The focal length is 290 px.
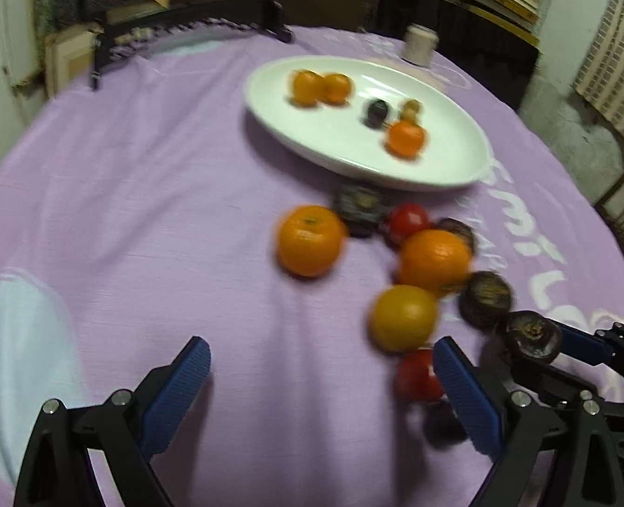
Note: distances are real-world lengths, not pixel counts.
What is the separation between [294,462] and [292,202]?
163 mm

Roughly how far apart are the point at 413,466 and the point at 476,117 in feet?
1.489

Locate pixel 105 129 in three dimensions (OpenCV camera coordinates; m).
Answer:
(-0.228, -0.137, 0.233)

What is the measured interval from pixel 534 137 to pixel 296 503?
588 millimetres

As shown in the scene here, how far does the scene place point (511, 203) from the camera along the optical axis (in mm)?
247

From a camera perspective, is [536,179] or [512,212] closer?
[512,212]

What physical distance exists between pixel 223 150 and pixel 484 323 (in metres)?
0.237

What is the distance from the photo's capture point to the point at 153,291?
147 millimetres

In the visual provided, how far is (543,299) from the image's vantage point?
18.2 centimetres

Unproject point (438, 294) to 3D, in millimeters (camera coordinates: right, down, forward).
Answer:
(71, 23, 149)

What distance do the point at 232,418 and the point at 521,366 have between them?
0.153 metres

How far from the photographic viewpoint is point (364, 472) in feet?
0.350

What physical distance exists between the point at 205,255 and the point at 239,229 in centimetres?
2.9

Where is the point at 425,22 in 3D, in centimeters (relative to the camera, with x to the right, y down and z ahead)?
(98.7, -206.7, 177.0)

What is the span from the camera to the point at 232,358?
135 millimetres

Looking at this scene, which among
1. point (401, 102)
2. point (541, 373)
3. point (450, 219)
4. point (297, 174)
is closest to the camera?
point (541, 373)

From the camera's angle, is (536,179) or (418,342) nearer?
(418,342)

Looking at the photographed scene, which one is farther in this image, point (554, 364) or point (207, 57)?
point (207, 57)

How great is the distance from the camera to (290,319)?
0.152 m

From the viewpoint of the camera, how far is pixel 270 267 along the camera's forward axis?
169mm

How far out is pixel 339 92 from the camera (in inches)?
10.56

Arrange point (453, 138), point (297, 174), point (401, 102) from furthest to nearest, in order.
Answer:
point (401, 102), point (453, 138), point (297, 174)

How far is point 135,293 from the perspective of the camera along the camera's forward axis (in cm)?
14.4
